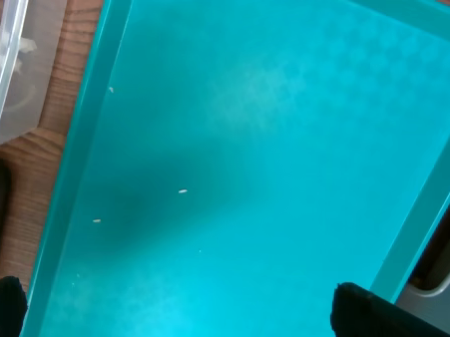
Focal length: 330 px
Distance from the end of the fingers to the teal tray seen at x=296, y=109, please. Answer in a sentence.
The distance from the fingertips to the teal tray is 0.203 m.

